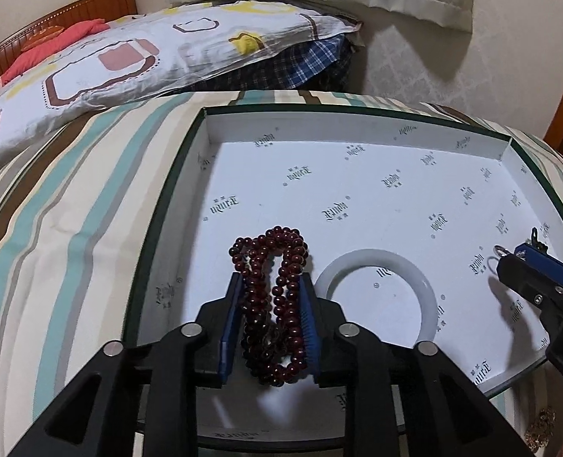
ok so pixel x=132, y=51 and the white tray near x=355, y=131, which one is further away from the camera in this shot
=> Pixel x=132, y=51
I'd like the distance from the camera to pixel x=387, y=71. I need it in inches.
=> 28.5 in
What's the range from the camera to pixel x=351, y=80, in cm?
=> 85.1 cm
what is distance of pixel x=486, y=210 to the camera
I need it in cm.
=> 16.9 cm
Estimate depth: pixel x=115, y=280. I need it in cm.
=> 12.8 cm
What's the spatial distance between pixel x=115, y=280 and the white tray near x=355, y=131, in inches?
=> 8.2 in
